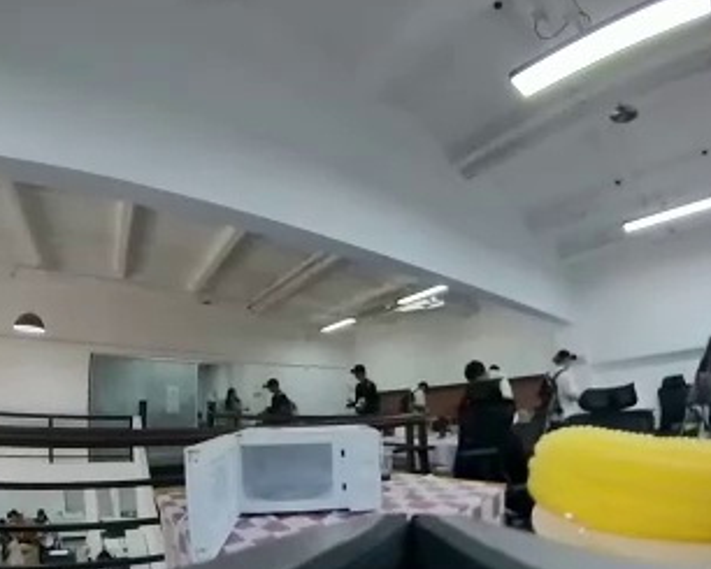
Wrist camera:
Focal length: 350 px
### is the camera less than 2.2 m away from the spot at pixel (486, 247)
No

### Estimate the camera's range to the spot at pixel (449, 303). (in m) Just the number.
6.08

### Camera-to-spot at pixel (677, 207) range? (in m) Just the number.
2.98

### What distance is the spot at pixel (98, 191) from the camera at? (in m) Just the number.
1.64

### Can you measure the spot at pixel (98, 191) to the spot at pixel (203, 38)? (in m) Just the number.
1.29

